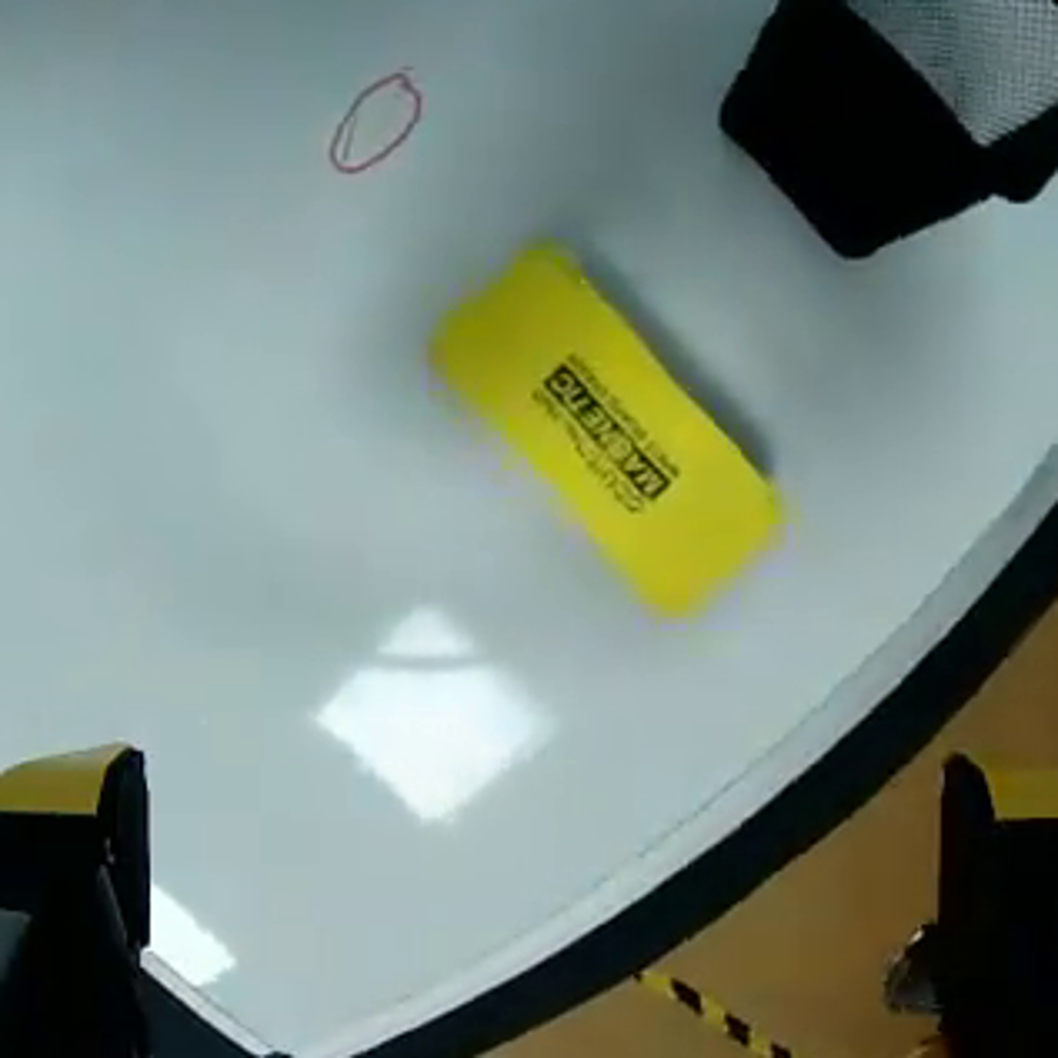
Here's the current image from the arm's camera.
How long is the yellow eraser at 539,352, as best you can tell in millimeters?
109mm.
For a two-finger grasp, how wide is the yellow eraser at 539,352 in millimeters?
46mm.
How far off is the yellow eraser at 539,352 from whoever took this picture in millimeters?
199mm.
